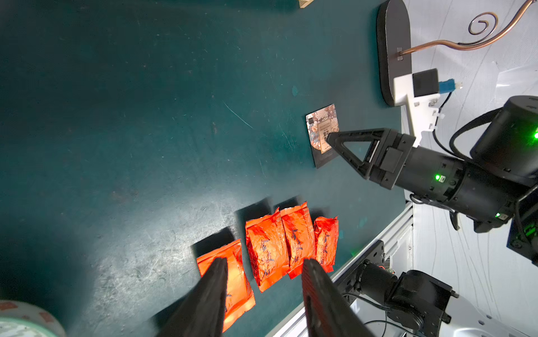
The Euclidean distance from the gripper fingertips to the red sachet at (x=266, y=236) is 15.3 centimeters.
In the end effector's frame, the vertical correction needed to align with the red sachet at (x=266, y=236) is 10.1 centimeters down.
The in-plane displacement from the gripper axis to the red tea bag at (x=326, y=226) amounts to 10.0 centimeters right and 14.2 centimeters down.
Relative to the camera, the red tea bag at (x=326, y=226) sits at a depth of 31.4 centimeters.
